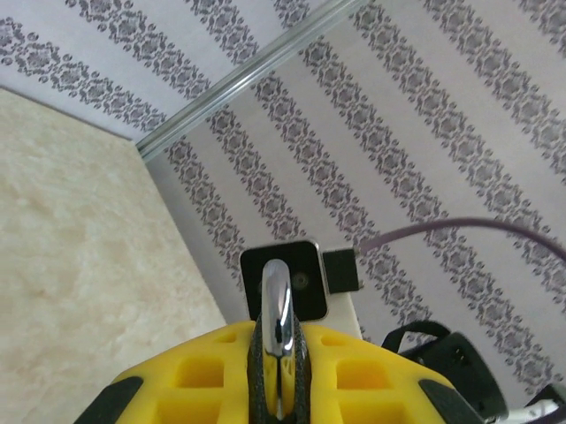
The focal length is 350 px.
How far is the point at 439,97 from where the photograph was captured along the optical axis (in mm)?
717

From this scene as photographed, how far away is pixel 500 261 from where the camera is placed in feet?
2.209

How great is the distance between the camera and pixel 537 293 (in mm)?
655

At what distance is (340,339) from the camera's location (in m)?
0.081

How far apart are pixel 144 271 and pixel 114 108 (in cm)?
35.5

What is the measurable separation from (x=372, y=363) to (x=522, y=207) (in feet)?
2.465

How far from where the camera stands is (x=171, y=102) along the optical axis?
0.791 metres

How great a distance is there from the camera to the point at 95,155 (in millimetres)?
657

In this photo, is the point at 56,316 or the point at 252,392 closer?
the point at 252,392

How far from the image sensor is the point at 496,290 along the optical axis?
2.207 feet

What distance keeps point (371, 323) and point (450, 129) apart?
1.422ft

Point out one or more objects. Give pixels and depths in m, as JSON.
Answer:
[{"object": "silvery key", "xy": [276, 299], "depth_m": 0.068}]

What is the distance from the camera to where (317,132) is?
2.560 feet

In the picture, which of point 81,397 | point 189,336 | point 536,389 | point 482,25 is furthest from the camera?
point 482,25

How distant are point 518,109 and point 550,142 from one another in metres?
0.087

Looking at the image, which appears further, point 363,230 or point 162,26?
point 363,230

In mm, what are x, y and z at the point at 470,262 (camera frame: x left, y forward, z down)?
(-385, 686, 95)

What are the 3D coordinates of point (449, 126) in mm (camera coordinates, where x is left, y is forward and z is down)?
(-354, 709, -181)
